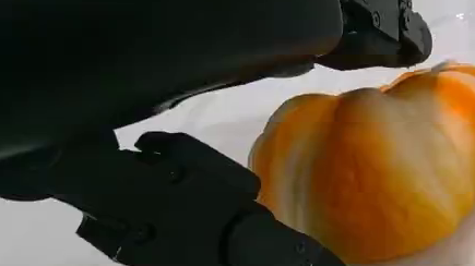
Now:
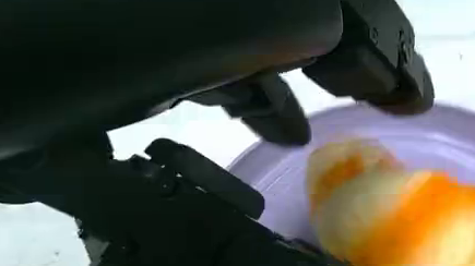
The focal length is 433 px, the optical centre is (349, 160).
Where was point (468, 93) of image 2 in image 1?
out of view
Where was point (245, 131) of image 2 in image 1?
out of view
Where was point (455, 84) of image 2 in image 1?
out of view
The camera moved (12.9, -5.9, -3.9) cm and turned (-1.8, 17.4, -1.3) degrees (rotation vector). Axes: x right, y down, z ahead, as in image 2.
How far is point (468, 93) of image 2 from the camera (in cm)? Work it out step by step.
Same point in image 1: out of view, so can't triangulate
Estimated depth ≈ 31.3 cm
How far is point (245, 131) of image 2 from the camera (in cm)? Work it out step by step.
Same point in image 1: out of view, so can't triangulate
Estimated depth ≈ 29.7 cm
